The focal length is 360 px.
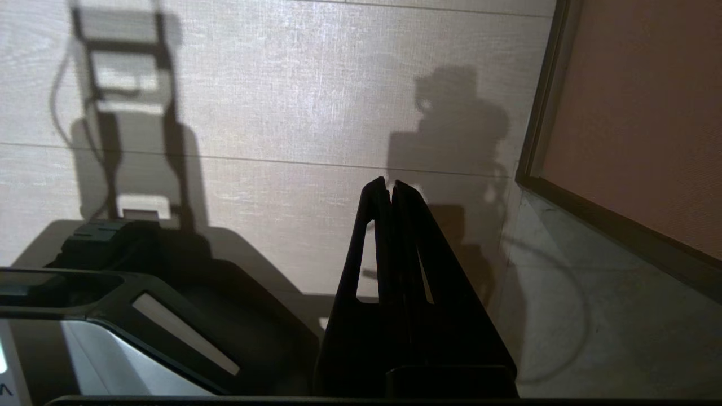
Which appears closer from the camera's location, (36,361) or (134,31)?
(36,361)

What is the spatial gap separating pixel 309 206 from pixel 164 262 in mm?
228

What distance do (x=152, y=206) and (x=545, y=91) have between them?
53.1cm

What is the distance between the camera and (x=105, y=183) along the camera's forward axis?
1.626 feet

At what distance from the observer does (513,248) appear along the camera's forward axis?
20.31 inches

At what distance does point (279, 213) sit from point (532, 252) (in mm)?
362

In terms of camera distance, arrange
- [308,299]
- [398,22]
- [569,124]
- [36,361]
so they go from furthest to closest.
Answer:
[308,299], [398,22], [569,124], [36,361]

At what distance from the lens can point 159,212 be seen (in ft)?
1.67

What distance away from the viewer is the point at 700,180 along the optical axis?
0.24m

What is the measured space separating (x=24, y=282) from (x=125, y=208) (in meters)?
0.22

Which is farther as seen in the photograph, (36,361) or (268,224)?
(268,224)

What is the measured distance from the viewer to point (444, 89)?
0.45m

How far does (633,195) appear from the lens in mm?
298

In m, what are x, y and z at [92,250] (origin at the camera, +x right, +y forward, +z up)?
(-0.303, 0.405, -0.054)

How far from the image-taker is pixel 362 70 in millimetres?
449

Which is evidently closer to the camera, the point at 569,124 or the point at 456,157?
the point at 569,124

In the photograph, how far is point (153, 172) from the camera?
49.1 centimetres

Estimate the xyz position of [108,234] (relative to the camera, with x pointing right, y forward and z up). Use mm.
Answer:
(-294, 419, -37)

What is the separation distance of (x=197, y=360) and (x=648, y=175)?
0.41 m

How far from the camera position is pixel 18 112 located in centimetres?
46.7

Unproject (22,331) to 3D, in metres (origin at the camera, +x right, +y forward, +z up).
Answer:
(-0.261, 0.278, -0.100)

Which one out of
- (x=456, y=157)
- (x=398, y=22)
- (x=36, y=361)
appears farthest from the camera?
(x=456, y=157)

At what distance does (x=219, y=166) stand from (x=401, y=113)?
25.1cm
